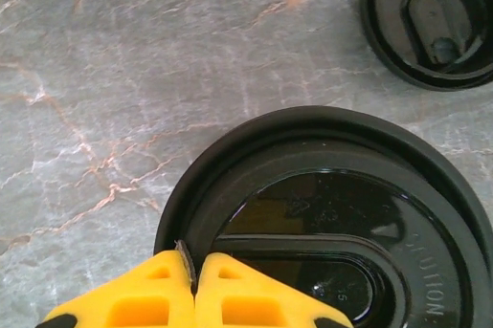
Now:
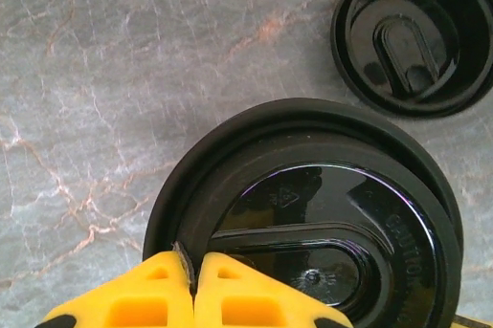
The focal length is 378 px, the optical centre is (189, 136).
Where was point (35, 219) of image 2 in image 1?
[56, 175]
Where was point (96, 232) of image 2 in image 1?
[116, 191]
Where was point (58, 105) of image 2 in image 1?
[84, 62]
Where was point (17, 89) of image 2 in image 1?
[43, 44]
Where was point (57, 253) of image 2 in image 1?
[77, 211]
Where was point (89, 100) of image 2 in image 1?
[115, 59]
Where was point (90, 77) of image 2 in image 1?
[117, 36]
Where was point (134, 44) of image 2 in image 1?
[162, 4]
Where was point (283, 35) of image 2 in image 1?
[311, 3]
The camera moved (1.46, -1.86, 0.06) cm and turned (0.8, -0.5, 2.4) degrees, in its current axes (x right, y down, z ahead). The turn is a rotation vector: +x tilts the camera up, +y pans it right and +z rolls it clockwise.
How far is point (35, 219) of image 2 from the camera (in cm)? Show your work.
Same point in image 1: (56, 175)
Lens distortion: small
With the camera's turn undone = (56, 175) rotated by (-0.8, 0.5, -2.4) degrees = (61, 186)
Disparity in y = 186 − 219 = -33 px
Pixels from centre = 186 − 136 = 50 px
Depth = (focal length × move down − pixels from centre × move ahead) ÷ disparity = (378 × (-1.86) − 50 × 0.06) ÷ (-33) = (-703.08 − 3) ÷ (-33) = -706.08 ÷ (-33) = 21.4 cm
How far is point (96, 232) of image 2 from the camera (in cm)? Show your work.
Same point in image 1: (116, 191)
Lens distortion: small
With the camera's turn undone = (116, 191) rotated by (-0.8, 0.5, -2.4) degrees = (122, 199)
Disparity in y = 199 − 232 = -33 px
Pixels from centre = 199 − 136 = 63 px
Depth = (focal length × move down − pixels from centre × move ahead) ÷ disparity = (378 × (-1.86) − 63 × 0.06) ÷ (-33) = (-703.08 − 3.78) ÷ (-33) = -706.86 ÷ (-33) = 21.4 cm
